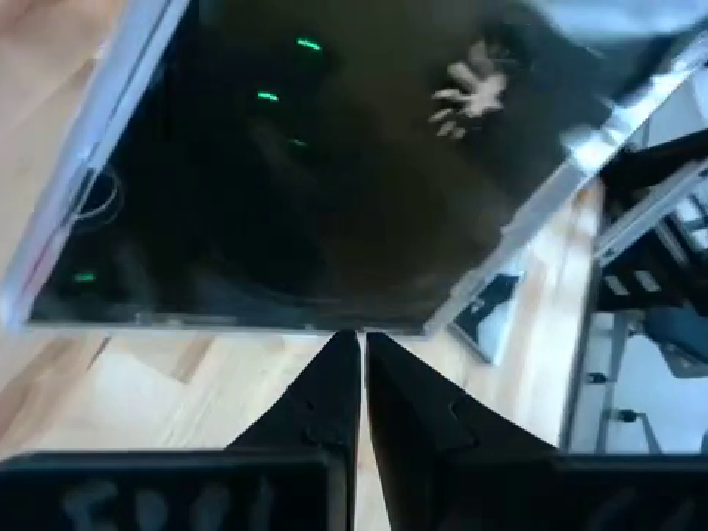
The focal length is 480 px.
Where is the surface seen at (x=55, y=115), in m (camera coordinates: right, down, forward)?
(-0.139, -0.070, 0.213)

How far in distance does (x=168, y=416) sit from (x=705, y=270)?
28.01 inches

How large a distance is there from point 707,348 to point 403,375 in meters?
2.094

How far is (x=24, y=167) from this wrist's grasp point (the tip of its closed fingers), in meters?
0.186

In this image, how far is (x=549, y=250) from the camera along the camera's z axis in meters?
0.471

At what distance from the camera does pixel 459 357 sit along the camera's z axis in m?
0.362

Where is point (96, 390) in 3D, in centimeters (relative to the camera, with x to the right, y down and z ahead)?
(-11.5, 5.6, 20.4)

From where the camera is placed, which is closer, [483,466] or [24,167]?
[483,466]

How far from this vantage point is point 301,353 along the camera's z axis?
0.906 ft

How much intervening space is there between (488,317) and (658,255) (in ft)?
1.191

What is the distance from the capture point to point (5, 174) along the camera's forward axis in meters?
0.196

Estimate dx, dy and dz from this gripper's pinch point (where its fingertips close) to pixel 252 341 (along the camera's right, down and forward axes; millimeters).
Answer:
(-58, 21, 148)

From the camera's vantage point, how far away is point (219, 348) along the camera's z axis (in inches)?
9.63

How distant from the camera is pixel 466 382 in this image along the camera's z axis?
36.2 centimetres

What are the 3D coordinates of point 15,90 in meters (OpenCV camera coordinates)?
(-0.152, -0.079, 0.204)

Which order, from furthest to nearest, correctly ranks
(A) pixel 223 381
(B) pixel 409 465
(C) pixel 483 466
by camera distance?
(A) pixel 223 381, (B) pixel 409 465, (C) pixel 483 466

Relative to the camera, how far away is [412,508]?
0.235 feet

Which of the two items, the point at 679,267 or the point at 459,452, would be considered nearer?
the point at 459,452

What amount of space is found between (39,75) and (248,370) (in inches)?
6.90

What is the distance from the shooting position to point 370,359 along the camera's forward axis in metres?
0.093

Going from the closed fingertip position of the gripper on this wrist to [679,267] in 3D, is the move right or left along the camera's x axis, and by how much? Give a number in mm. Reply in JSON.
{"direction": "right", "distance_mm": 409}

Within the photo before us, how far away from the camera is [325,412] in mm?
67

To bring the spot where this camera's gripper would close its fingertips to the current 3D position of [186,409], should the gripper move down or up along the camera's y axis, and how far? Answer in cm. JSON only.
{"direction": "down", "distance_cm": 5.1}

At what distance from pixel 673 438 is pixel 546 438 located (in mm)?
2304

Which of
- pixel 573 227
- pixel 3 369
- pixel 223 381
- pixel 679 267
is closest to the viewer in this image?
pixel 3 369

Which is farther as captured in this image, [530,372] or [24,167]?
[530,372]

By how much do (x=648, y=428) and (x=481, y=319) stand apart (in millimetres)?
2249
